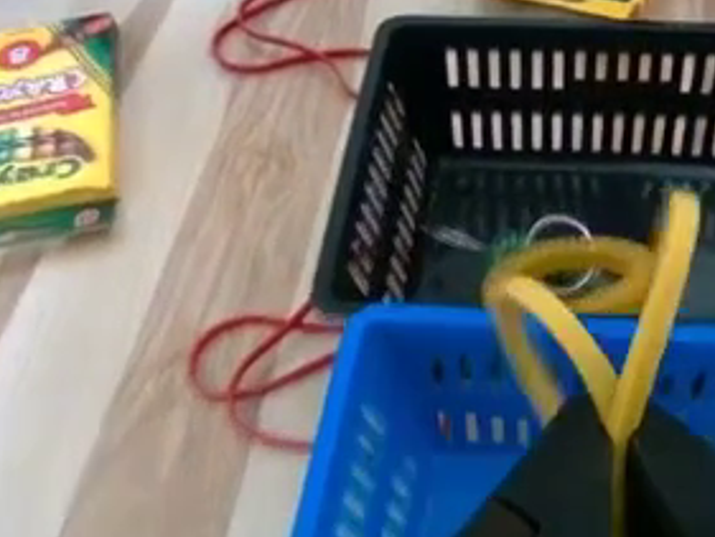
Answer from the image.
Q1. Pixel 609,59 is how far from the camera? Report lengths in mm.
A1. approximately 253 millimeters

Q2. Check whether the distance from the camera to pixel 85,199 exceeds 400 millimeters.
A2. no

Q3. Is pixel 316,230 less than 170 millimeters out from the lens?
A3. no

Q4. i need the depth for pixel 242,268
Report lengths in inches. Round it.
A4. approximately 11 inches

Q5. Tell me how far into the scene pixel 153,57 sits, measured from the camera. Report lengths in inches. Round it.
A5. approximately 14 inches

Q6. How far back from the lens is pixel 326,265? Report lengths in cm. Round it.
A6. approximately 21 centimeters

